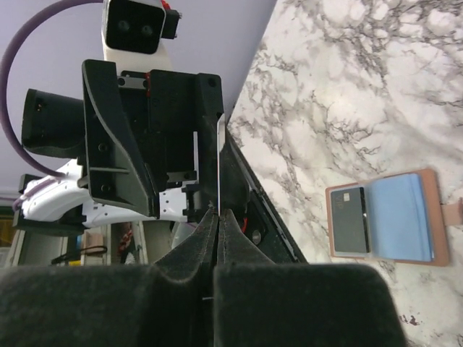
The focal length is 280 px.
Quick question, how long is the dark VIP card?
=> 86 mm
